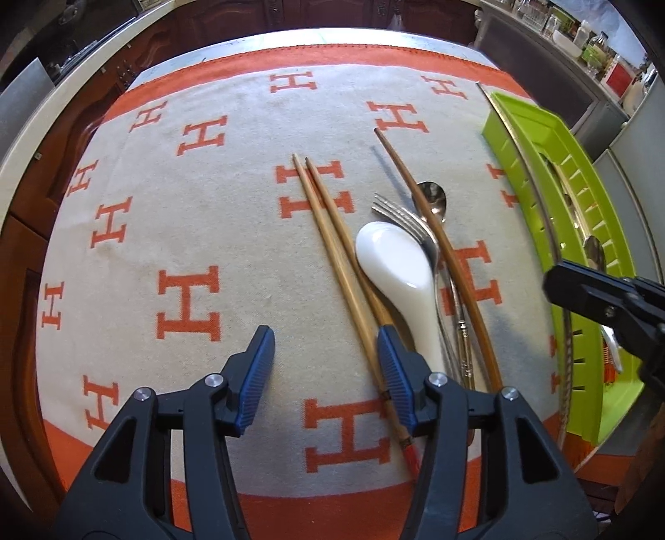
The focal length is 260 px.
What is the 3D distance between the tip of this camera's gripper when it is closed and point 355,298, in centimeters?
2.2

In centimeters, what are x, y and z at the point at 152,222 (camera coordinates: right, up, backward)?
(-12.8, 2.9, -15.7)

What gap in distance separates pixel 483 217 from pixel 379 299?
0.104 meters

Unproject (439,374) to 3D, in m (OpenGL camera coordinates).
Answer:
(0.040, -0.040, -0.078)

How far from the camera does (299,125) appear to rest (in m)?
0.188

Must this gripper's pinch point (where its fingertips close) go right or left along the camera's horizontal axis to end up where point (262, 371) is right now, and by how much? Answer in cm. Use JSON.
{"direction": "left", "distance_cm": 2.6}

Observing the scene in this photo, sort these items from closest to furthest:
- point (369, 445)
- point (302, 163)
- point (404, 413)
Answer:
point (404, 413) < point (369, 445) < point (302, 163)

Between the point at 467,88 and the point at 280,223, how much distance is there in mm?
291

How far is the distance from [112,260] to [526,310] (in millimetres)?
303

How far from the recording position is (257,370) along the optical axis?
0.090m

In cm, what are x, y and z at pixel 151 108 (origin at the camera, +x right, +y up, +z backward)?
(-21.2, 18.6, -21.5)

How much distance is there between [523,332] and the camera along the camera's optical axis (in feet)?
0.422

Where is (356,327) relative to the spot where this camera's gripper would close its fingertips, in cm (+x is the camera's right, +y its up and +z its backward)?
(1.6, 0.0, -0.2)

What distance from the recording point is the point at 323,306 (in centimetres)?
13.7

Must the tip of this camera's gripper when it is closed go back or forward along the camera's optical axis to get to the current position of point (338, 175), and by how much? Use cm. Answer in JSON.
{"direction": "forward", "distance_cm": 3.8}

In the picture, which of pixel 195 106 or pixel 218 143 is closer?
pixel 218 143

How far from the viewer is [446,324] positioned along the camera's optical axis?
0.133m

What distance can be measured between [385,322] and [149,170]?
223 millimetres

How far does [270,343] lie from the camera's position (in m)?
0.118

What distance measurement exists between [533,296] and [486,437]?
4.93 inches

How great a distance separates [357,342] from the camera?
0.130 m

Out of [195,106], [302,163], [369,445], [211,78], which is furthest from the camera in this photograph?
[211,78]

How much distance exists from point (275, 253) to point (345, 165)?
8.0 centimetres

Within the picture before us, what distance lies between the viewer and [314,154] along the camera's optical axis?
17.6 centimetres

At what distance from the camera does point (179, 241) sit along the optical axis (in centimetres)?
15.1

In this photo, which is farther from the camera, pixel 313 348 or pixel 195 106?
pixel 195 106

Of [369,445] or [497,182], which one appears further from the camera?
[497,182]
